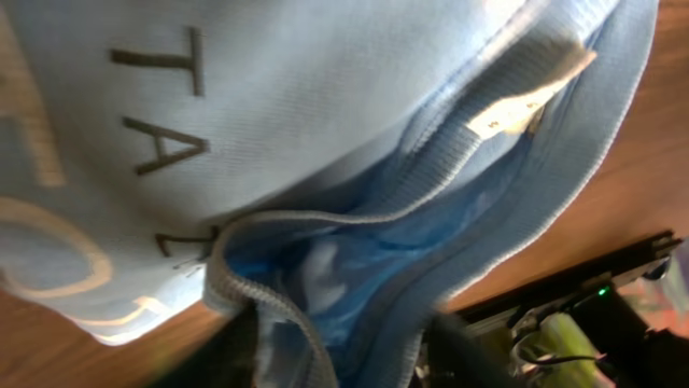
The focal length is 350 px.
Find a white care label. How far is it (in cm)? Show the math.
Position in the image: (506, 116)
Opposite edges: (480, 136), (595, 54)
Size in the image = sqrt((595 - 480)^2 + (136 - 54)^2) = 141 px
True size: about 3.0 cm
Distance = focal length * true size / size in the image = 350 * 3.0 / 141 = 7.4 cm
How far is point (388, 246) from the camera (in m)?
0.105
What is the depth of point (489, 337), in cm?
43.7
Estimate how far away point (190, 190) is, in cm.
7.1
